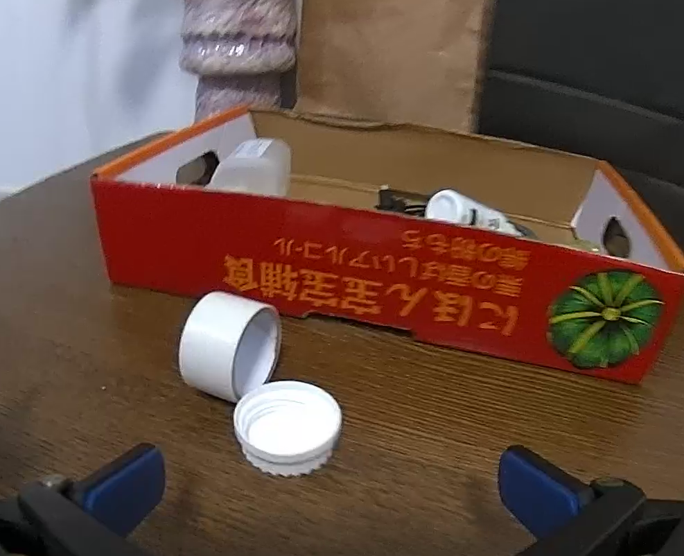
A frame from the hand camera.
As far as I can tell, the spot at pixel (623, 21) is 37.1 cm from the camera.
The camera sees the spot at pixel (117, 308) at a depth of 28.0 cm.
In this image, the depth of the spot at pixel (164, 428) is roughly 20.1 cm.
The spot at pixel (620, 325) lies at roughly 23.1 cm from the camera.
The 3D distance between the spot at pixel (620, 325) and the spot at pixel (150, 108) comes to 70.7 cm.
Between the spot at pixel (150, 108) and the spot at pixel (5, 518), the lens is nearest to the spot at pixel (5, 518).
The camera sees the spot at pixel (438, 59) at a depth of 48.7 cm.
From the spot at pixel (164, 428) to the spot at pixel (117, 308) it is 10.8 cm.
